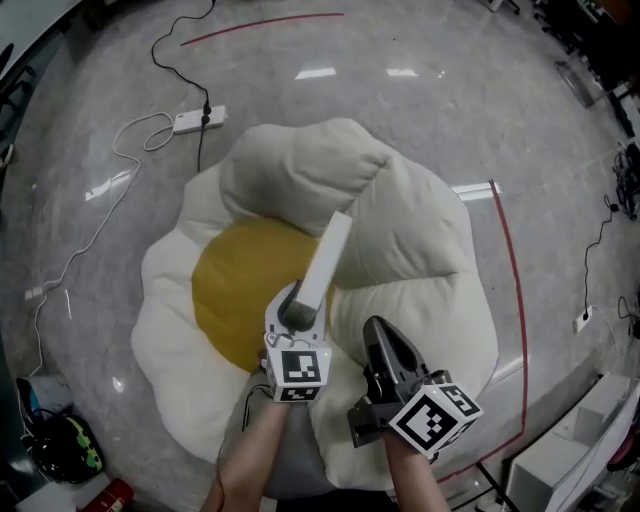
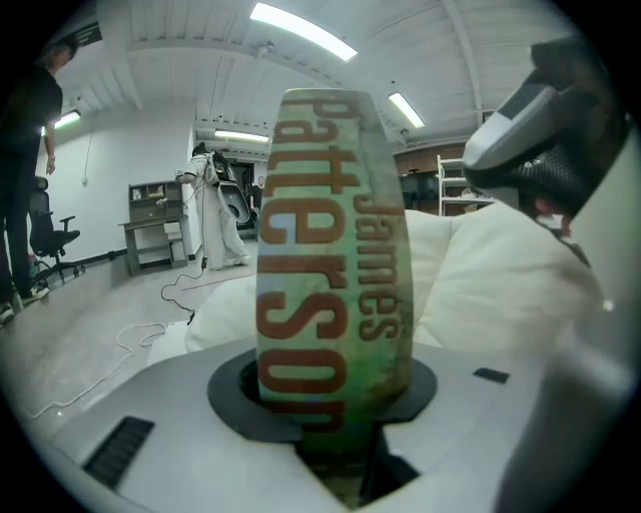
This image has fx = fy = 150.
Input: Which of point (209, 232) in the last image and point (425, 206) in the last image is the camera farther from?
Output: point (425, 206) in the last image
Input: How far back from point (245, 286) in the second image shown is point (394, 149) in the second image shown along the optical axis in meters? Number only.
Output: 3.45
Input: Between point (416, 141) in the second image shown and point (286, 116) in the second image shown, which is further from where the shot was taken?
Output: point (416, 141) in the second image shown
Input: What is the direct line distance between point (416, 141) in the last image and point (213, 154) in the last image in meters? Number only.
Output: 4.82
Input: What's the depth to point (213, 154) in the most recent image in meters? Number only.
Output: 1.22
